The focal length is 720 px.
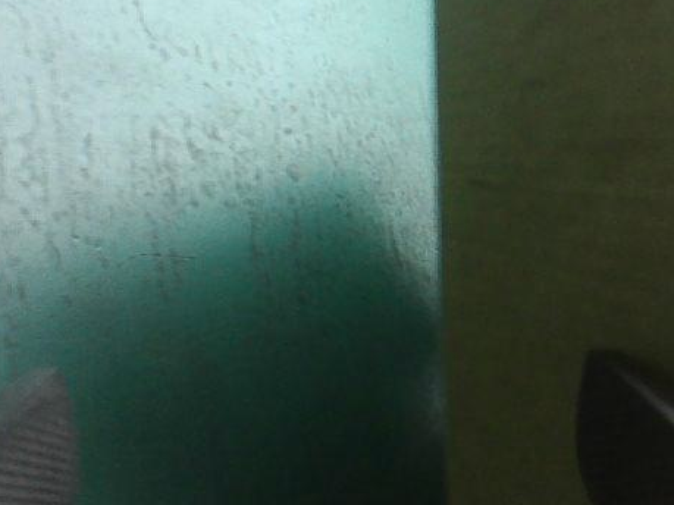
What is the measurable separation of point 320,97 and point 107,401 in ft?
0.653

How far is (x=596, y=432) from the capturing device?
11.4cm

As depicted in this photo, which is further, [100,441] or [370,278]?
[370,278]

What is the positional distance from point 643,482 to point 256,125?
28.1cm

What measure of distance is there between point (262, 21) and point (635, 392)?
0.323 m

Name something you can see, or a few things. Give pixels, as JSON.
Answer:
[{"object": "board panel", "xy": [573, 171]}]

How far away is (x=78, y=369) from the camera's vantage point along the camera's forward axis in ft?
0.871

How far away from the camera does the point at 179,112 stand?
1.080 feet

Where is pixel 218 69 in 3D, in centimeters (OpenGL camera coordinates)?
(-5.8, 9.0, -35.1)

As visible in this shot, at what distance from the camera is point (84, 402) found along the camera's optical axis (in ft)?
0.862

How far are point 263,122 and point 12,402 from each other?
270mm

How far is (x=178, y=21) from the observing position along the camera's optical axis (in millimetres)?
346

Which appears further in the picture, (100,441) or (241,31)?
(241,31)

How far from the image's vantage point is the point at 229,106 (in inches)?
13.69

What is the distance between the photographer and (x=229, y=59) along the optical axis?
1.173 ft

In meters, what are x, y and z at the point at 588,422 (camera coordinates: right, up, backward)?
(0.039, -0.027, -0.117)

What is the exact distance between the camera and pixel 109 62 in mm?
315
